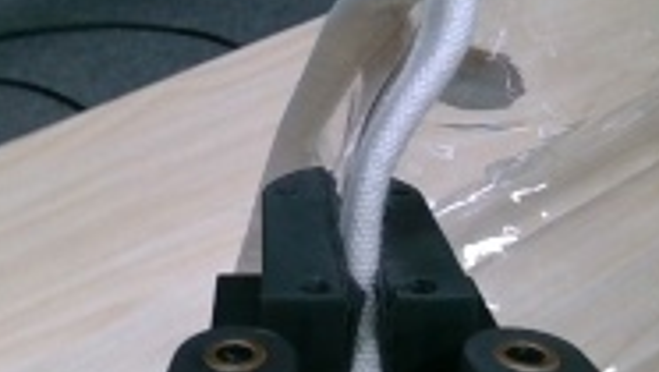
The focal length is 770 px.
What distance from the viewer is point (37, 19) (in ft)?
4.710

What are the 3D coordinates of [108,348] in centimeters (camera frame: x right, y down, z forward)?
(-8.7, 6.4, 29.6)

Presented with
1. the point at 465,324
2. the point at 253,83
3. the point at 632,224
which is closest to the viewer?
the point at 465,324

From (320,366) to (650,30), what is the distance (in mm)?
409

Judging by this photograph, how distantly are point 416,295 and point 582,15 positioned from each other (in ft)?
1.305

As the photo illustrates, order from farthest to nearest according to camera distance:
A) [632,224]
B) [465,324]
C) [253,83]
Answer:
[253,83]
[632,224]
[465,324]

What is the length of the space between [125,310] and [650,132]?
0.849 feet

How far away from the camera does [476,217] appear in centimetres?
34.2

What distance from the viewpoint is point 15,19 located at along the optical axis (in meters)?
1.434

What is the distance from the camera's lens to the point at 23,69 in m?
1.349

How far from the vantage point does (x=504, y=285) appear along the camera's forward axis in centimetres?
32.0

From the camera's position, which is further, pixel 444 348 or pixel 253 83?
pixel 253 83

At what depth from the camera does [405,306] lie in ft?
0.268

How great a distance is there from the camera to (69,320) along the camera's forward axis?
30.3 cm

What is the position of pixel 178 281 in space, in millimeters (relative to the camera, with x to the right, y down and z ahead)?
(-63, 40, 318)

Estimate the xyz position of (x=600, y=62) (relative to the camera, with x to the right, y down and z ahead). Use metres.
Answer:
(0.142, -0.065, 0.418)

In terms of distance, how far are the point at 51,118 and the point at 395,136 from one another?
127.9 centimetres

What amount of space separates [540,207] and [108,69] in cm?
114.4

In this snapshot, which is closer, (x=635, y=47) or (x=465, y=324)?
(x=465, y=324)

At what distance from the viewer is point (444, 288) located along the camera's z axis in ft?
0.274

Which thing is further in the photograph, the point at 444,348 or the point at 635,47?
the point at 635,47

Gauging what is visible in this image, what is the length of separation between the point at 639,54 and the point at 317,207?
0.365m

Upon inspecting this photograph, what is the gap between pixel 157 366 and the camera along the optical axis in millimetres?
292
